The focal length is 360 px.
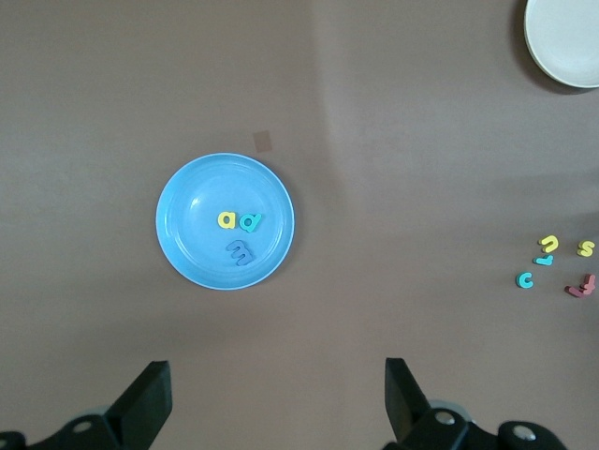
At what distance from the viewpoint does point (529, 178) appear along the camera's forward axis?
562mm

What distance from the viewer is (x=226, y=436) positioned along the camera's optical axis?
57.4 centimetres

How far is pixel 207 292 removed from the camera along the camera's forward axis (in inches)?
21.81

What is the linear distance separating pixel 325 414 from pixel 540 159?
0.53 metres

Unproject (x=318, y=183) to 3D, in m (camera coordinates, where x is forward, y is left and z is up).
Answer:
(0.548, -0.024, 0.069)

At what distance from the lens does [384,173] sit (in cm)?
55.2

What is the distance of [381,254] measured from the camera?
561mm

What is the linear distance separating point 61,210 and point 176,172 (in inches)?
7.11

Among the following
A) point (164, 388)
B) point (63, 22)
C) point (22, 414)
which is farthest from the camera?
point (22, 414)

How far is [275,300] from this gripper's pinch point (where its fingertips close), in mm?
399

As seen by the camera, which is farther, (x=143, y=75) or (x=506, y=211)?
(x=506, y=211)

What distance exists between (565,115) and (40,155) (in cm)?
79.5

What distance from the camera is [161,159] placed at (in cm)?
53.5

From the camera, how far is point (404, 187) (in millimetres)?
555

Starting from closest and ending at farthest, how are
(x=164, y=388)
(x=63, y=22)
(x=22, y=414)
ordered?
(x=164, y=388) → (x=63, y=22) → (x=22, y=414)

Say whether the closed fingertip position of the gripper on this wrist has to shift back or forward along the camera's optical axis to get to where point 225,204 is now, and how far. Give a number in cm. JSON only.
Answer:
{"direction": "forward", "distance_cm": 37.5}

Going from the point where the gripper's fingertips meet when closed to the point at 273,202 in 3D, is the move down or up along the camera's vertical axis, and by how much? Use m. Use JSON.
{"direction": "up", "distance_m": 0.101}

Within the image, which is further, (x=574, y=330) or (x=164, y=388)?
(x=574, y=330)

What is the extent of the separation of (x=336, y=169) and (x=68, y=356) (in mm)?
501

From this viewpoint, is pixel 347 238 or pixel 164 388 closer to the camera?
pixel 164 388

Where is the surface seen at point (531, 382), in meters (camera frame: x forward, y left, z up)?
(0.589, -0.375, -0.252)

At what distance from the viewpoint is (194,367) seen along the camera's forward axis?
563mm

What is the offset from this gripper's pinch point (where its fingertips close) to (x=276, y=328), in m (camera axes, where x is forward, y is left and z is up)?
(0.399, 0.030, -0.092)

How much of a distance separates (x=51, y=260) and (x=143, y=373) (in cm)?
51.2

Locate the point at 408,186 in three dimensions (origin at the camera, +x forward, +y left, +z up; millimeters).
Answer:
(555, -162, 66)

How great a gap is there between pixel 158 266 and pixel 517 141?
1.910 ft

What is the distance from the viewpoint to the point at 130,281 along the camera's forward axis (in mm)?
547
